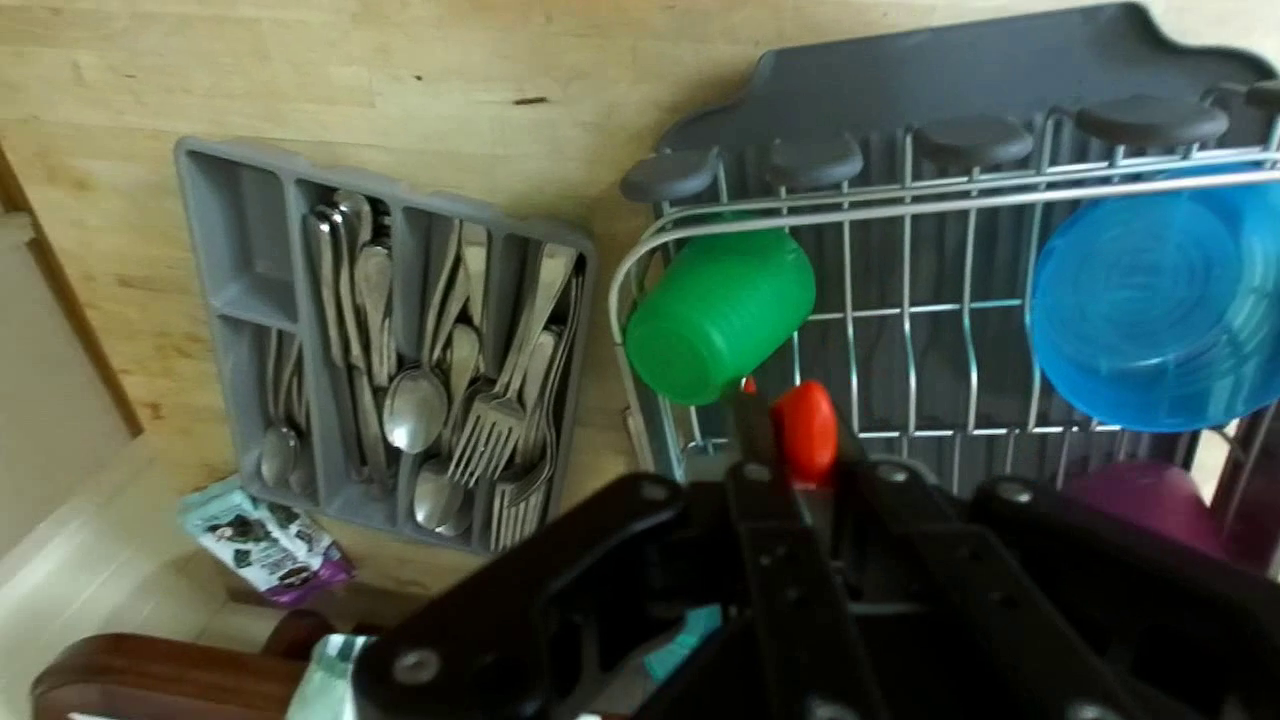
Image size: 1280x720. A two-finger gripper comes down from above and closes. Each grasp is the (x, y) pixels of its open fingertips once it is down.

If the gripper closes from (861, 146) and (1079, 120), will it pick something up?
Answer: No

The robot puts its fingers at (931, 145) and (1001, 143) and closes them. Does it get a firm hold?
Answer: No

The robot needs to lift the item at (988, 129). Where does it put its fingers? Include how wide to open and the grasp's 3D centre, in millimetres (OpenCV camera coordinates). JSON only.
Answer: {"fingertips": [[964, 95], [967, 179]], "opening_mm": 33, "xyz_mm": [127, -89, 292]}

